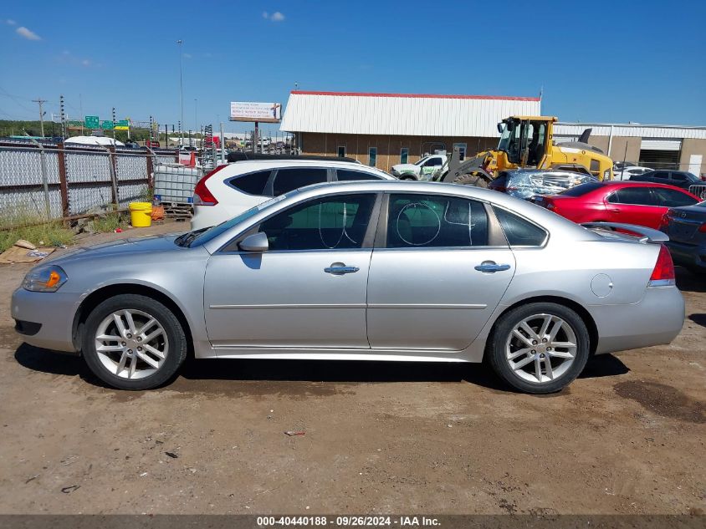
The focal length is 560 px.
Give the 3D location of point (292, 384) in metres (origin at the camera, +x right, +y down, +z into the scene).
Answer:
(-0.49, 0.97, 4.52)

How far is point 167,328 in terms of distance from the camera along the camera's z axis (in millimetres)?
4159

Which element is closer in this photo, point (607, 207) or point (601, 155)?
point (607, 207)

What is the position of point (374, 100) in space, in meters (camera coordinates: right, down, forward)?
(1.55, -11.93, 40.63)

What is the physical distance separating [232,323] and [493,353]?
1981 millimetres

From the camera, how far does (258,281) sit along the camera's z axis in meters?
4.11

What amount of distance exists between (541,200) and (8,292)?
919 centimetres

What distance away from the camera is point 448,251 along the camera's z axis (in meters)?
4.19

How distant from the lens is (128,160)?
652 inches

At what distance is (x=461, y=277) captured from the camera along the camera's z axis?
13.5 ft

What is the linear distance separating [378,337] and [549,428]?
1342 millimetres

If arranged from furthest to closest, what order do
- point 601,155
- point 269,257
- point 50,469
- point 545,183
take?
1. point 601,155
2. point 545,183
3. point 269,257
4. point 50,469

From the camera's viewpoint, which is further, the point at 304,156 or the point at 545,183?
the point at 545,183

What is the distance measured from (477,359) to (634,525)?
1652 mm

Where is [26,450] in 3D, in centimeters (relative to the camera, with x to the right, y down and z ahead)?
(-202, 115, 345)

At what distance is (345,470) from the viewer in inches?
129

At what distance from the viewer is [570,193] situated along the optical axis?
34.8ft

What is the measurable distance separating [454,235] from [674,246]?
5575 millimetres

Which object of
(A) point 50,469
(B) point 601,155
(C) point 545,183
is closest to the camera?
(A) point 50,469

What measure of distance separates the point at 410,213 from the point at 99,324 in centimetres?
250

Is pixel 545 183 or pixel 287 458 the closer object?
pixel 287 458

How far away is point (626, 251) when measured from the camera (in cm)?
432

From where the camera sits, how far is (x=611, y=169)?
18412mm
